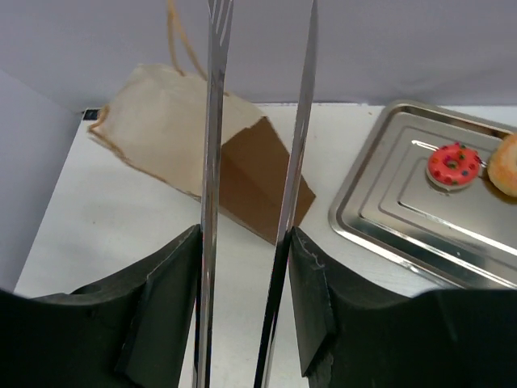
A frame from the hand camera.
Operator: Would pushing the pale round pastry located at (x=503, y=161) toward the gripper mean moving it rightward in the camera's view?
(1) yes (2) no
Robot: (2)
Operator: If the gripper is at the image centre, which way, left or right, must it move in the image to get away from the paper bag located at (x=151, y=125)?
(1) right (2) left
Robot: (1)
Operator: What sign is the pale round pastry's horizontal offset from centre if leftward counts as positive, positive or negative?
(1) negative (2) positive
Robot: (1)
